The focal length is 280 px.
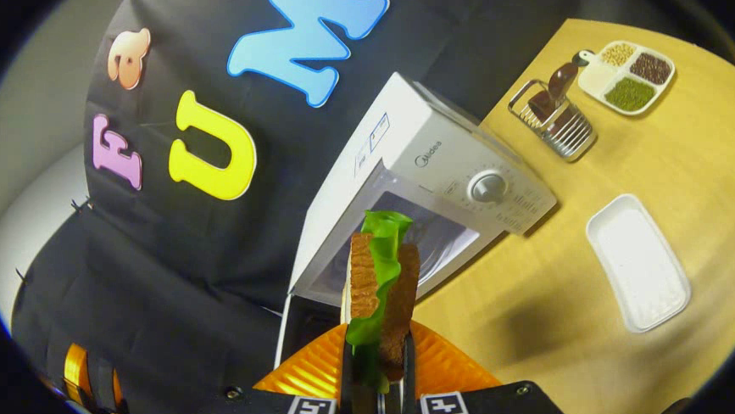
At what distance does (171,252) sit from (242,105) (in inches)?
27.32

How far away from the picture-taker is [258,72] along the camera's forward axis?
502mm

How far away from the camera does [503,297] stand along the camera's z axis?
0.331m

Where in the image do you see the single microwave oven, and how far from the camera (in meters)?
(425, 160), 0.254 meters

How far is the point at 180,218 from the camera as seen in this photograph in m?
0.727

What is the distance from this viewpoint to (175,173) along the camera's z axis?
2.051 feet

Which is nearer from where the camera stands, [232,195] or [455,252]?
[455,252]

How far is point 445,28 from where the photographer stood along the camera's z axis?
43.4 centimetres

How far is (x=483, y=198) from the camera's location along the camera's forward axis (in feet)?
0.927

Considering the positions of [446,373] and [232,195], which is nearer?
[446,373]

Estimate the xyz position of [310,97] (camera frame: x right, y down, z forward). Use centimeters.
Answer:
(-12.6, -27.1, 54.3)

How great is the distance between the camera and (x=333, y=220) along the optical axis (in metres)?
0.329

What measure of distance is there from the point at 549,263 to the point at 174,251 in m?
1.097

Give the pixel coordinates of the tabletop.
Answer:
[679, 177]

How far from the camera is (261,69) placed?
49.8 centimetres

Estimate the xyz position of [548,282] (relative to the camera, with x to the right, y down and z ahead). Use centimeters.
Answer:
(22.8, 10.9, 27.6)

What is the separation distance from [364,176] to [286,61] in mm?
420

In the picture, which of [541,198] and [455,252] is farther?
[455,252]

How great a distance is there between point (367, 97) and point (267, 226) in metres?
0.479
